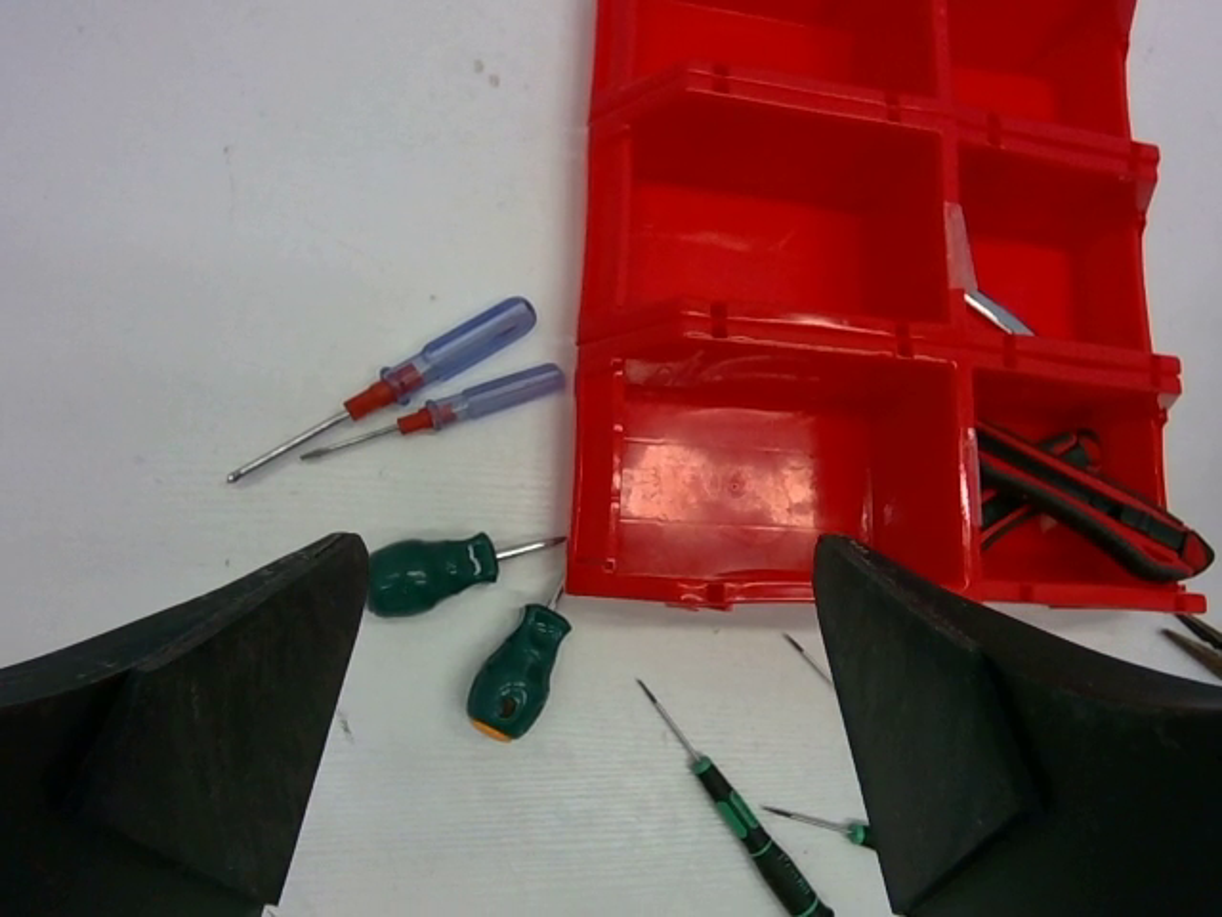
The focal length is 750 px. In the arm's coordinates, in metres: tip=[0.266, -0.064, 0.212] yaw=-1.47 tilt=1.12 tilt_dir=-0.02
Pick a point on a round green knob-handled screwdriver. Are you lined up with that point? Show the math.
Round green knob-handled screwdriver: pixel (413, 574)
Where the gripper would land if it went straight down: (499, 598)
Error right in the image ≈ -0.040 m
Error up in the image ≈ 0.008 m
Image right, in the arm's axes = (cos(yaw), sin(yaw)) = (cos(-1.47), sin(-1.47)) = (0.101, -0.995)
Image up, in the arm's axes = (-sin(yaw), cos(yaw)) = (0.995, 0.101)
Move = error right × image right + error up × image up = -0.040 × (0.101, -0.995) + 0.008 × (0.995, 0.101) = (0.004, 0.041) m
Goal = tip + move = (0.266, -0.064) + (0.004, 0.041) = (0.270, -0.023) m
Length of the move = √(0.004² + 0.041²) = 0.041 m
Lined up (within 0.02 m)? 0.041 ≥ 0.02, so no
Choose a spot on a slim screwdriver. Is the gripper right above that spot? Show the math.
Slim screwdriver: pixel (524, 386)
Where the gripper would land if it went straight down: (499, 598)
Error right in the image ≈ 0.007 m
Error up in the image ≈ 0.102 m
Image right, in the arm's axes = (cos(yaw), sin(yaw)) = (cos(-1.47), sin(-1.47)) = (0.101, -0.995)
Image up, in the arm's axes = (-sin(yaw), cos(yaw)) = (0.995, 0.101)
Move = error right × image right + error up × image up = 0.007 × (0.101, -0.995) + 0.102 × (0.995, 0.101) = (0.102, 0.003) m
Goal = tip + move = (0.266, -0.064) + (0.102, 0.003) = (0.368, -0.061) m
Length of the move = √(0.102² + 0.003²) = 0.102 m
Lined up (within 0.02 m)? 0.102 ≥ 0.02, so no
